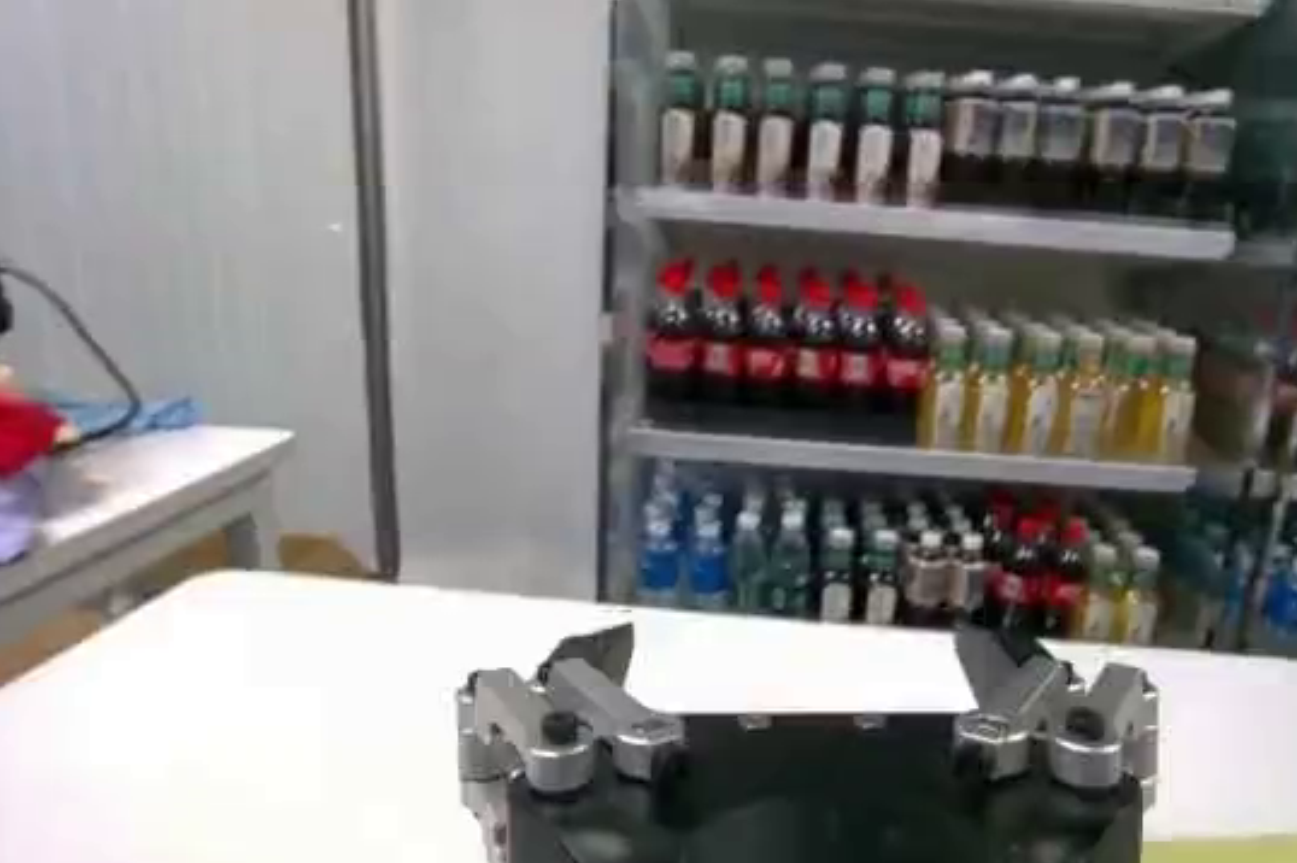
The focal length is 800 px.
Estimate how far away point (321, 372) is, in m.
1.811
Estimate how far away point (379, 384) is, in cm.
180.6
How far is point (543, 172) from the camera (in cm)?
169.0
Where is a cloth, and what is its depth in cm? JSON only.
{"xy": [15, 423], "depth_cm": 62.0}
